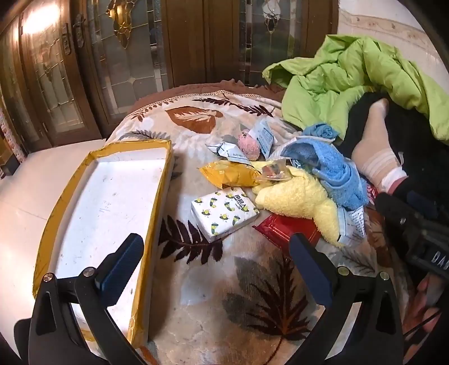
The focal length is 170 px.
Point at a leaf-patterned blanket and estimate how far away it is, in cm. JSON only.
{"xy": [229, 301], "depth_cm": 15.5}
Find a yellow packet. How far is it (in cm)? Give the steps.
Pixel: (222, 173)
Edge pixels: (204, 176), (258, 171)
Apparent size = √((258 - 204)² + (176 - 171)²) = 54 px
Physical size ≈ 7.5 cm
Distance from the camera = focal length · physical size / apparent size = 170 · 7.5 / 54 = 23.6 cm
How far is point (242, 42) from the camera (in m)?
0.71
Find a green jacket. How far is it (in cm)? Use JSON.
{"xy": [323, 85], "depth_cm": 38.2}
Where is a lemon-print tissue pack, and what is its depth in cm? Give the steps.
Pixel: (220, 212)
Edge pixels: (215, 192), (234, 231)
Apparent size = √((234 - 215)² + (231 - 192)²) = 43 px
Physical size ≈ 5.6 cm
Distance from the camera = focal length · physical size / apparent size = 170 · 5.6 / 43 = 22.1 cm
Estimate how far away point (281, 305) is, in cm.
15.4
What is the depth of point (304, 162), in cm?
22.4
